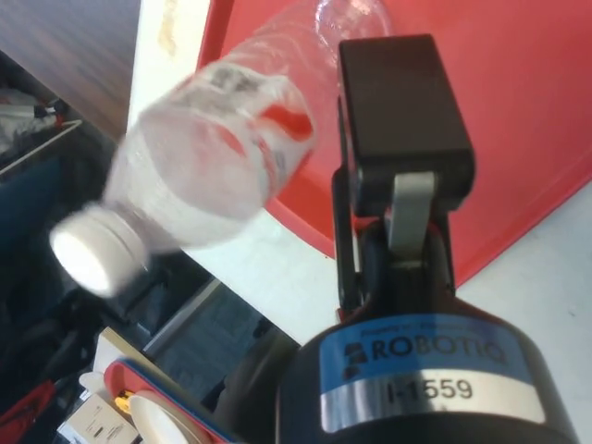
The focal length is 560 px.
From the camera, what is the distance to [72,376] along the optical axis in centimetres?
299.8

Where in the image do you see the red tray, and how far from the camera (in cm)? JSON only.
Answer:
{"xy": [526, 139], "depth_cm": 33.4}

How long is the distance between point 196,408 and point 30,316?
1.291 meters

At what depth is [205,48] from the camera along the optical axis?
0.417 m

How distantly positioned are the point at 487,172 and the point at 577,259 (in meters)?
0.082

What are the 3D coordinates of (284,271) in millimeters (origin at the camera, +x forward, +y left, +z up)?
(564, 13, -40)

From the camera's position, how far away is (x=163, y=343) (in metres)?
1.506

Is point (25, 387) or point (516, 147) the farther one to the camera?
point (25, 387)

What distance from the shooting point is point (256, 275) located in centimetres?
59.7

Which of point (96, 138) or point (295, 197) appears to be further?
point (96, 138)

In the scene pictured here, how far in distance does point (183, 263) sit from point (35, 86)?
1.132 metres

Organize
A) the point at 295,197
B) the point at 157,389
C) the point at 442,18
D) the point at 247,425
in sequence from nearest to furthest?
1. the point at 442,18
2. the point at 295,197
3. the point at 157,389
4. the point at 247,425

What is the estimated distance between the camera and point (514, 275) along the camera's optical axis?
0.404m

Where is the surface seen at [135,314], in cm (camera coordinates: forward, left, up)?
(172.5, 49.5, -25.3)

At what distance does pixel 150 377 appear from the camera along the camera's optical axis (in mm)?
1176

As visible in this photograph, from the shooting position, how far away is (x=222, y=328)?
2668 millimetres

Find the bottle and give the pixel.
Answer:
[203, 166]

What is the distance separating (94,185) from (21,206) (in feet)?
1.197

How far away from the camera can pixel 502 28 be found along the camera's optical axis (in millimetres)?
302
